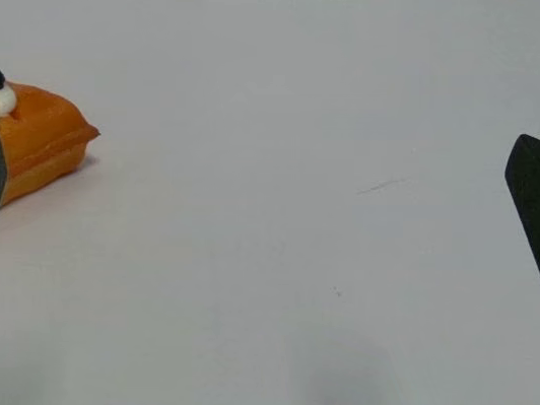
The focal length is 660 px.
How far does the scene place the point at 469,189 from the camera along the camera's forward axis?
0.292 meters

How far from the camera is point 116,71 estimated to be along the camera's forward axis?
347 mm

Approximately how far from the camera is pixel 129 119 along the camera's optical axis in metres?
0.316

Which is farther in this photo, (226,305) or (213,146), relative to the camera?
(213,146)

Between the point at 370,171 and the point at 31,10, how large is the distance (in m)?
0.242

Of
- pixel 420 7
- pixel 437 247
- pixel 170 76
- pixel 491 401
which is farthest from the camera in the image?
pixel 420 7

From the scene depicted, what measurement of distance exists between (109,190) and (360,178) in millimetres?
109

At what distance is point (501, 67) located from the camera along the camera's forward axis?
0.367 m

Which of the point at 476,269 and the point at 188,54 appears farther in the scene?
the point at 188,54

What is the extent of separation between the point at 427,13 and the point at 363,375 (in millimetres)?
263

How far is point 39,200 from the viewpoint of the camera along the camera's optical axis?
10.59 inches

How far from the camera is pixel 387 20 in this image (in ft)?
1.312

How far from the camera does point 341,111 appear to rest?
329 millimetres

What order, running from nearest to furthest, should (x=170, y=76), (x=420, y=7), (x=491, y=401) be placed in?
(x=491, y=401) < (x=170, y=76) < (x=420, y=7)

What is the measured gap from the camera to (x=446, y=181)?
294 millimetres

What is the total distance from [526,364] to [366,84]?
0.168 meters

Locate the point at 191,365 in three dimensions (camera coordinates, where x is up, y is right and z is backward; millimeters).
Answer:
(-54, -27, -218)

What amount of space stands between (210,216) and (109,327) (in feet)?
0.216

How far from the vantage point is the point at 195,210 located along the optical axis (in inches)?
10.66

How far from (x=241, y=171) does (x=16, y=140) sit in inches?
3.81

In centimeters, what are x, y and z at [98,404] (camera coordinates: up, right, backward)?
(-6.4, -5.5, -20.5)

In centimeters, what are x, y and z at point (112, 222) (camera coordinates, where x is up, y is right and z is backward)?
(-0.8, -6.5, -26.2)
